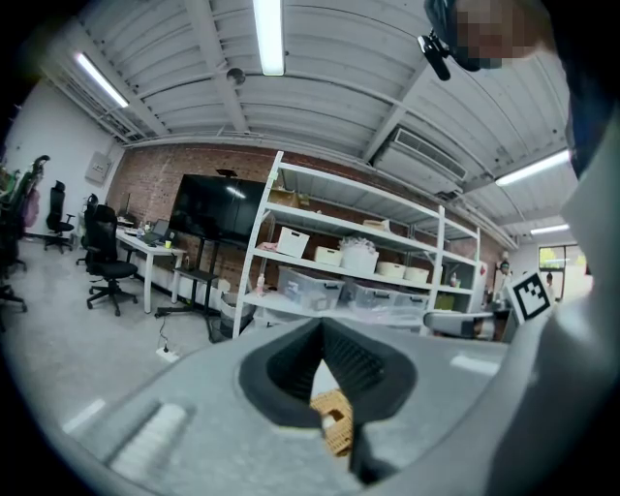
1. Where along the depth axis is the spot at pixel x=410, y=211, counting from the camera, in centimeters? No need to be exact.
It's about 160 centimeters away.
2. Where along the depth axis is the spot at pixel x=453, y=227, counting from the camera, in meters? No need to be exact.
The spot at pixel x=453, y=227 sits about 1.52 meters away.
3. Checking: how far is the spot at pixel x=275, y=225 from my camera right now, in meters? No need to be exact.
Somewhere near 1.83 meters.
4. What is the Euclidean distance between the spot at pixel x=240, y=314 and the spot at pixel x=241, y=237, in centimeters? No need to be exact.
Roughly 73 centimeters.
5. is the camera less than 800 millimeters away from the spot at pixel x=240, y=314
no
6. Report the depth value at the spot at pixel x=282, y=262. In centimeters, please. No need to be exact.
It's roughly 180 centimeters from the lens.
